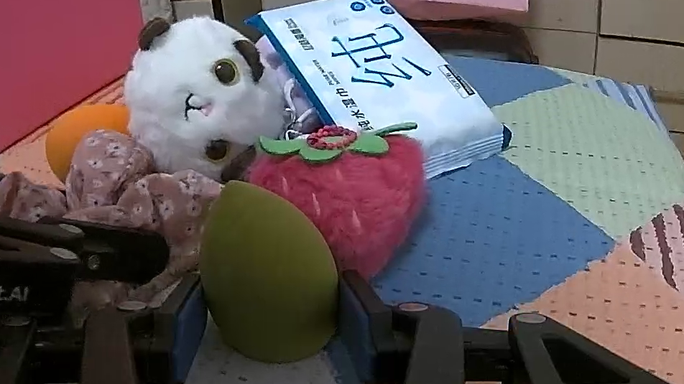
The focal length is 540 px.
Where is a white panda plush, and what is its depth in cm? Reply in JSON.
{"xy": [203, 97], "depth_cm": 20.7}
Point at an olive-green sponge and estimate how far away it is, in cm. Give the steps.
Position in the image: (267, 263)
Edge pixels: (200, 271), (336, 271)
Span in the image = 336 - 200 = 136 px
Actual span ≈ 3.5 cm
Distance from the camera = focal length * actual span / span in the image = 540 * 3.5 / 136 = 13.9 cm
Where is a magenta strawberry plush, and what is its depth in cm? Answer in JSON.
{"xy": [358, 184], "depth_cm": 16.8}
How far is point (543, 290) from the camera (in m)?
0.157
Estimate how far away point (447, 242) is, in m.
0.187
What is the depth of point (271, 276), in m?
0.131
